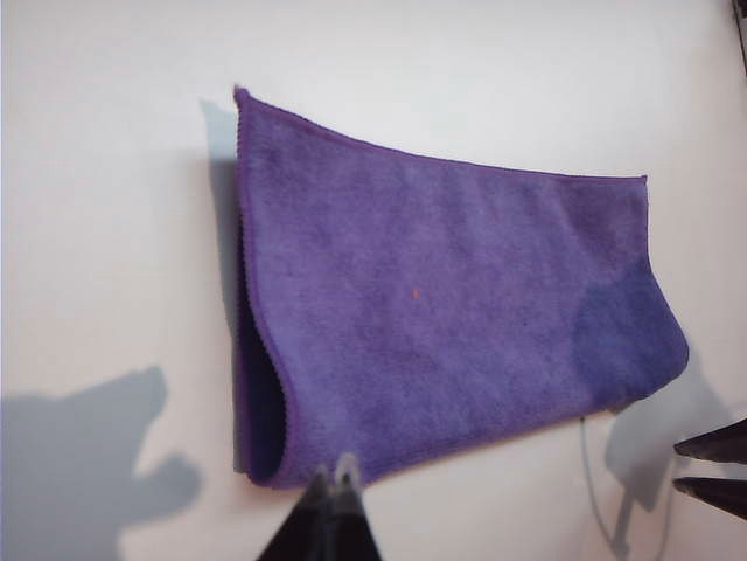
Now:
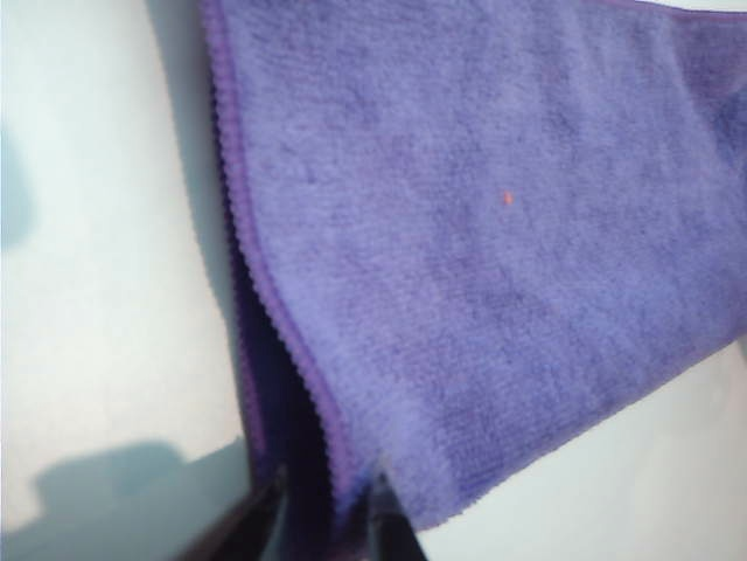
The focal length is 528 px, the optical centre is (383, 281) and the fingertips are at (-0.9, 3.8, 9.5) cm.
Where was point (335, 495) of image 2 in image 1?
[286, 452]
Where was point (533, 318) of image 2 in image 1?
[427, 370]
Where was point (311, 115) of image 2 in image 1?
[292, 240]
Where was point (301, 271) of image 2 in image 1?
[281, 322]
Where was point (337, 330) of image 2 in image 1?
[299, 356]
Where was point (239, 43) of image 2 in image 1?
[256, 206]
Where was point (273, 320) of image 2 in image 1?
[264, 343]
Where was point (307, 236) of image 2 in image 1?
[285, 304]
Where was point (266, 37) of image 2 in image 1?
[271, 202]
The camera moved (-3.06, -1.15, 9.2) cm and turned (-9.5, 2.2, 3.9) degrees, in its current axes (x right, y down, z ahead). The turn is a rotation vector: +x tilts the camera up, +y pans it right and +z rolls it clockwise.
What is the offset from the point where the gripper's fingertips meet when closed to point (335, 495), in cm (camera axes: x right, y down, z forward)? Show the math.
In image 1: (286, 452)
Lens distortion: small
Without the rotation = (286, 452) rotated by (9.5, -2.2, -3.9) degrees = (278, 367)
Disparity in y = 367 - 495 = -128 px
Pixels from centre = 367 - 281 = 86 px
Depth = (focal length × move down - pixels from centre × move ahead) / disparity = (528 × (-1.15) - 86 × 9.2) / (-128) = (-607.2 - 791.2) / (-128) = -1398.4 / (-128) = 10.9 cm
Right of the camera = (x - centre x) × depth / focal length = (335 - 383) × 10.9 / 528 = -1.0 cm
Down from the camera = (y - centre y) × depth / focal length = (495 - 281) × 10.9 / 528 = 4.4 cm
Offset = (right, down, depth) - fingertips = (-1.0, 4.4, 10.9) - (-0.9, 3.8, 9.5) = (-0.1, 0.6, 1.4) cm
Between the fingers? maybe
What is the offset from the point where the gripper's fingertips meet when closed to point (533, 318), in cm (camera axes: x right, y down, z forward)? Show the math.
In image 1: (427, 370)
Lens distortion: small
Without the rotation = (427, 370) rotated by (9.5, -2.2, -3.9) degrees = (409, 279)
Disparity in x = 409 - 533 = -124 px
Pixels from centre = 409 - 383 = 26 px
Depth = (focal length × move right - pixels from centre × move ahead) / disparity = (528 × (-3.06) - 26 × 9.2) / (-124) = (-1615.68 - 239.2) / (-124) = -1854.88 / (-124) = 15.0 cm
Right of the camera = (x - centre x) × depth / focal length = (533 - 383) × 15.0 / 528 = 4.3 cm
Down from the camera = (y - centre y) × depth / focal length = (318 - 281) × 15.0 / 528 = 1.1 cm
Offset = (right, down, depth) - fingertips = (4.3, 1.1, 15.0) - (-0.9, 3.8, 9.5) = (5.2, -2.7, 5.5) cm
Between the fingers? no
